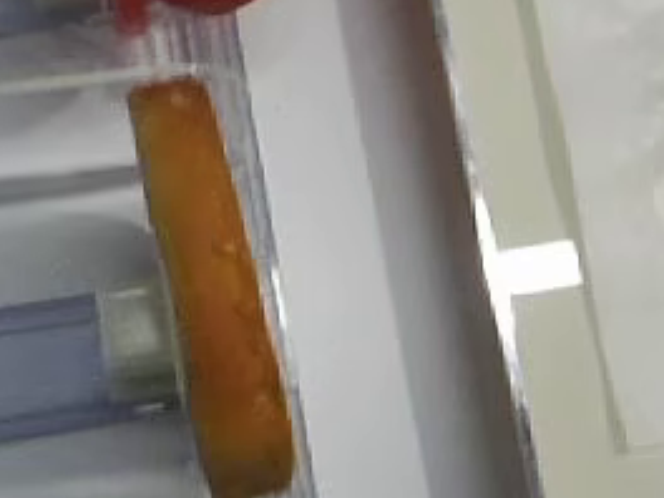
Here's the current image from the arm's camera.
* **the spot at pixel column 109, row 69 distance to camera:** 34.5 centimetres
* **direct distance the spot at pixel column 13, row 137–the spot at pixel column 511, row 386:** 15.0 centimetres
* **the spot at pixel column 31, row 353 depth (from camera):** 32.3 centimetres
* **depth reading for the spot at pixel column 305, row 333:** 33.5 centimetres
* **estimated 3D distance, the spot at pixel column 539, row 189 to the spot at pixel column 403, row 230:** 3.9 centimetres
* **depth reading for the spot at pixel column 539, row 189:** 35.0 centimetres
* **the spot at pixel column 511, row 386 observed depth:** 31.9 centimetres
* **viewer distance to the spot at pixel column 403, row 230:** 34.6 centimetres
